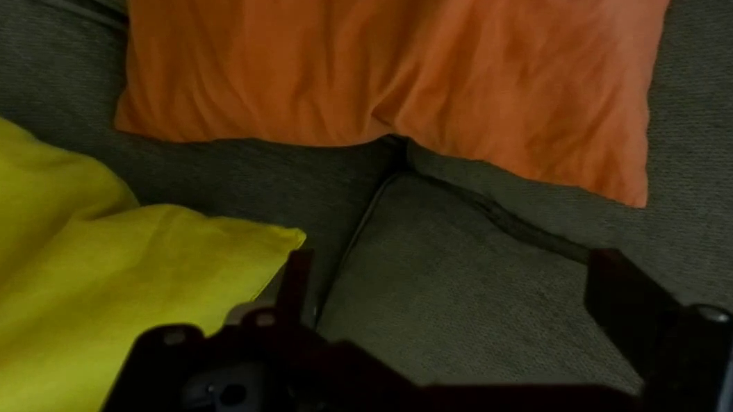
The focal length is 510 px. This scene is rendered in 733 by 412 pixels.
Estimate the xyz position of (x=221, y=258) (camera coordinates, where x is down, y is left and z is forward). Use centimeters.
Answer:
(3.8, 10.6, 37.1)

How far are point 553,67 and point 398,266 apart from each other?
0.236 m

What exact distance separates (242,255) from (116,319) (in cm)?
10.0

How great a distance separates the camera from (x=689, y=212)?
1.174 ft

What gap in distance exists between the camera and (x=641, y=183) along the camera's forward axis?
33.0 centimetres

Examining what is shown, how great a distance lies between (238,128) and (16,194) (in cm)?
15.5

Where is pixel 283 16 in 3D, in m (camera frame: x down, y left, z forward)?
(-0.125, 0.055, 0.333)

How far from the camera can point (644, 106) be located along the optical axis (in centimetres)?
33.6

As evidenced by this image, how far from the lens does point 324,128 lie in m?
0.385

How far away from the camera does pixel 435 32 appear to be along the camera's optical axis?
0.309 m

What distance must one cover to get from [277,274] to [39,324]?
186mm

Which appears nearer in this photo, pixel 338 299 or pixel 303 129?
pixel 303 129

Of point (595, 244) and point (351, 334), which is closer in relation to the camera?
point (595, 244)

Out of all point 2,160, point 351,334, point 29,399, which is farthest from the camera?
point 351,334

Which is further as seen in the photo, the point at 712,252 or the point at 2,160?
the point at 712,252

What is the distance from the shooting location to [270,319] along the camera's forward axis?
0.375 ft

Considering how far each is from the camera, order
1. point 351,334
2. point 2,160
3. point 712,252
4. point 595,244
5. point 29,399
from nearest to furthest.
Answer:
point 29,399, point 2,160, point 712,252, point 595,244, point 351,334

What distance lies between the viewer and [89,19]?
39.8cm

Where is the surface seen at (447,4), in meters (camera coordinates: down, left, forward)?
(-0.119, -0.047, 0.300)

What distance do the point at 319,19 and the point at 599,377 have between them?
30.9 cm

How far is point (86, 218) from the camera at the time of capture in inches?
13.05

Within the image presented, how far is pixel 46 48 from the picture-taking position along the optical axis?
1.272 feet

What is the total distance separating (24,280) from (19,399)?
64 millimetres
